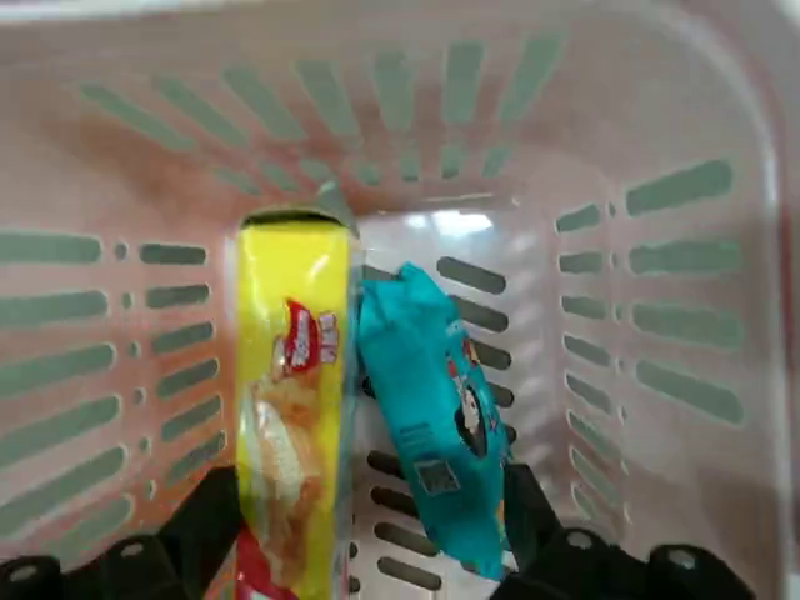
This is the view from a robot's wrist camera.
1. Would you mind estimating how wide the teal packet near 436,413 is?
My estimate is 1.9 inches.
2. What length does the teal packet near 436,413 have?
Around 4.9 inches, longest side.
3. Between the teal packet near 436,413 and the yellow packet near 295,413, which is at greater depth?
The teal packet, by depth.
